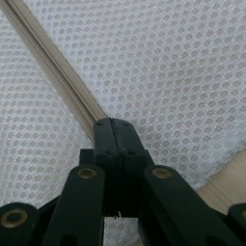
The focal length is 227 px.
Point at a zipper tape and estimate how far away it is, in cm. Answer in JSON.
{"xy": [49, 57], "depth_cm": 12.8}
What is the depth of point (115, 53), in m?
0.118
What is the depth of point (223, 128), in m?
0.097
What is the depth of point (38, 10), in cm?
13.2
